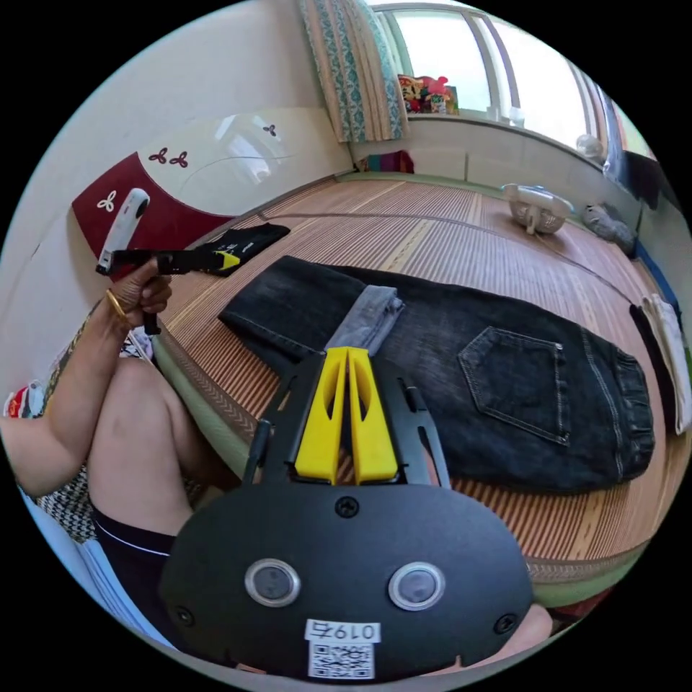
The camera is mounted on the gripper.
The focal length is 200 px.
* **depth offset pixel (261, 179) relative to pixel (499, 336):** 89 centimetres
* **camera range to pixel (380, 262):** 55 centimetres
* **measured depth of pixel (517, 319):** 33 centimetres
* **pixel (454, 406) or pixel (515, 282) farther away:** Pixel (515, 282)
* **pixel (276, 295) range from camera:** 48 centimetres
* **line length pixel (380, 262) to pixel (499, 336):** 38 centimetres
